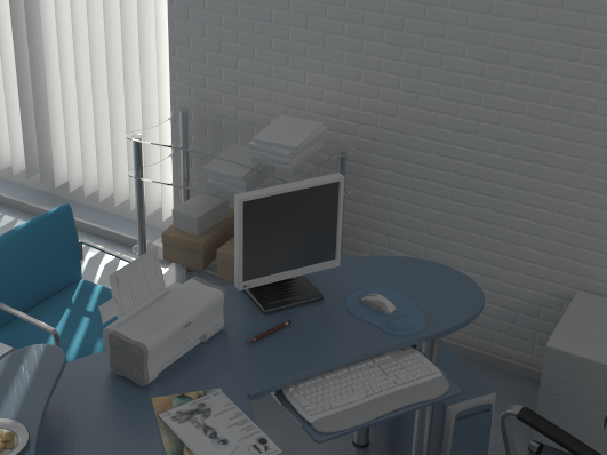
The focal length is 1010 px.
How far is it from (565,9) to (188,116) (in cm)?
167

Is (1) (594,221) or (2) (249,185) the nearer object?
(1) (594,221)

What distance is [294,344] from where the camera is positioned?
122 inches

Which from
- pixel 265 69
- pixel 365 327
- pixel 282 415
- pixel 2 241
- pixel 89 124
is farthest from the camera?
pixel 89 124

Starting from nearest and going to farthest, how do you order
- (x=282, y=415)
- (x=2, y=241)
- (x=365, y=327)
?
(x=365, y=327) → (x=2, y=241) → (x=282, y=415)

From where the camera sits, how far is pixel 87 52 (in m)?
4.91

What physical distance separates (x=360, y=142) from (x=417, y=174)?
0.27m

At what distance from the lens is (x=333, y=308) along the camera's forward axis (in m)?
3.30

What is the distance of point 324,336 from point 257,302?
0.85ft

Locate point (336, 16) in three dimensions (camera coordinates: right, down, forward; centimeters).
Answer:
(13, -84, 403)

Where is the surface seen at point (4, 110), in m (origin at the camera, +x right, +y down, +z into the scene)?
(-1.62, -0.63, 5.34)

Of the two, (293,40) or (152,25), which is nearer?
(293,40)

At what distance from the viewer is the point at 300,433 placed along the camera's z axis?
12.8ft

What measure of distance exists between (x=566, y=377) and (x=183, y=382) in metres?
1.47

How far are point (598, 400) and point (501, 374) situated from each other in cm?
67

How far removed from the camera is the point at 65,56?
4.92 m

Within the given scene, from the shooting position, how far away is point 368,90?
410cm

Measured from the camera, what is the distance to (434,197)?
416cm

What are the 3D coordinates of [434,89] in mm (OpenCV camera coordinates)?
(506, -534, 3959)

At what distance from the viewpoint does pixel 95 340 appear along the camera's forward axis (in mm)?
3692

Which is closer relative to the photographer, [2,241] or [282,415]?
[2,241]

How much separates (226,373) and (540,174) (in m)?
1.58

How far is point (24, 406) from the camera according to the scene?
102 inches
